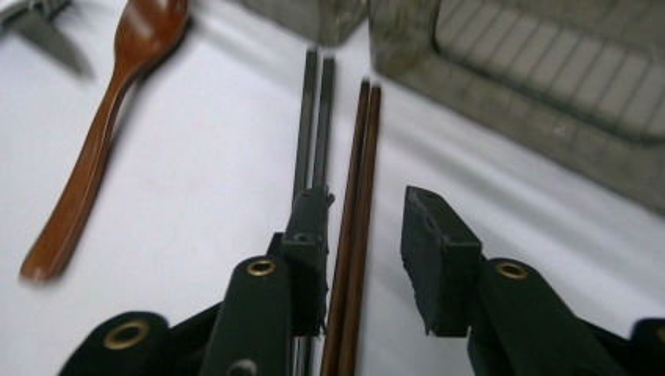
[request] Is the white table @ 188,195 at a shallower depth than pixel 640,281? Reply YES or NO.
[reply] NO
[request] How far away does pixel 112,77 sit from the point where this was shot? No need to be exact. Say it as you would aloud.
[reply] seven inches
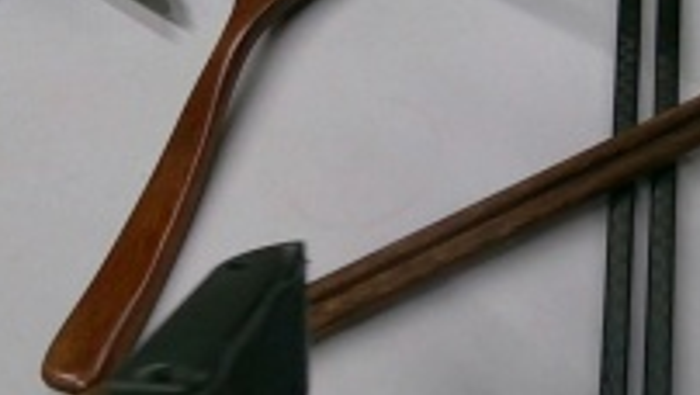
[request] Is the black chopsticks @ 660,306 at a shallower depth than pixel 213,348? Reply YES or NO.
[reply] NO
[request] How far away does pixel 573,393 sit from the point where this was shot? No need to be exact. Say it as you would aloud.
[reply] five inches
